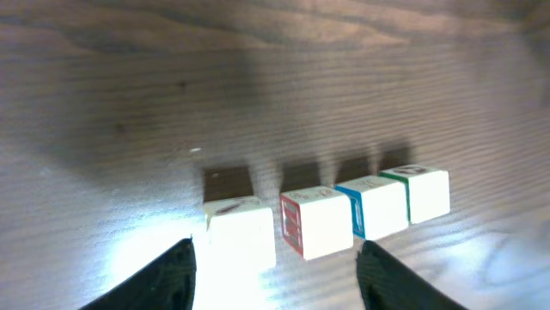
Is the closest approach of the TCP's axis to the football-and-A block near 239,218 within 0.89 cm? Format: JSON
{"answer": false}
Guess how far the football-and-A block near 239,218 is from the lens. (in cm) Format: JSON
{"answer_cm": 13.0}
